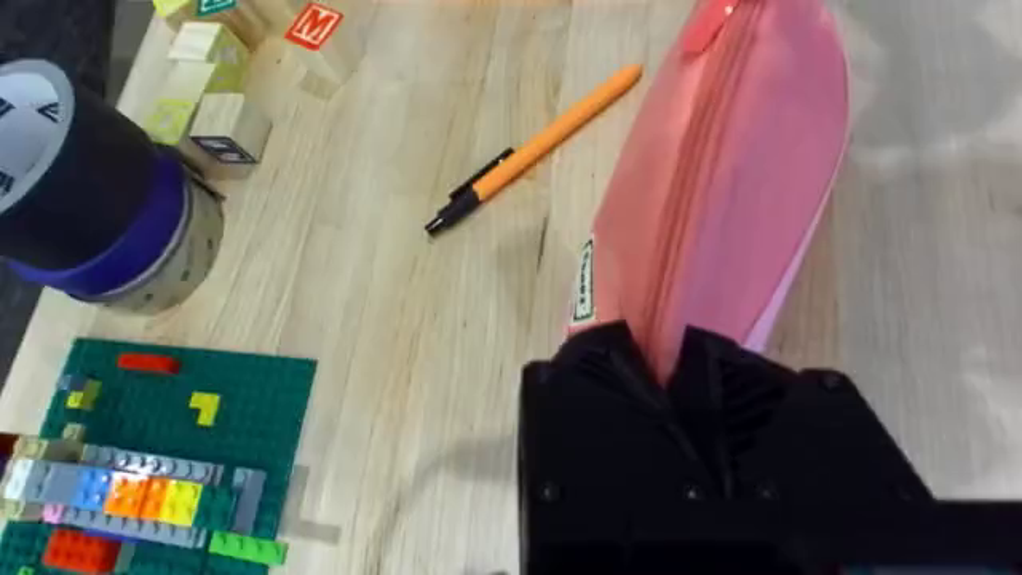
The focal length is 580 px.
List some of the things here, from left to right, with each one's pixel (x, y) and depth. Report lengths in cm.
gray lego brick: [50, 481], 23.7 cm
orange lego brick: [126, 494], 23.5 cm
red lego brick: [128, 361], 31.5 cm
gray lego brick: [133, 529], 23.4 cm
orange lego brick: [157, 491], 23.4 cm
yellow lego brick: [179, 507], 23.1 cm
gray lego brick: [200, 471], 23.5 cm
yellow lego brick: [206, 403], 30.3 cm
bright green lego brick: [216, 510], 22.9 cm
wooden alphabet block: [230, 128], 33.4 cm
bright green lego brick: [238, 547], 22.3 cm
gray lego brick: [249, 484], 23.5 cm
green lego baseplate: [264, 398], 30.1 cm
orange pen: [505, 168], 30.6 cm

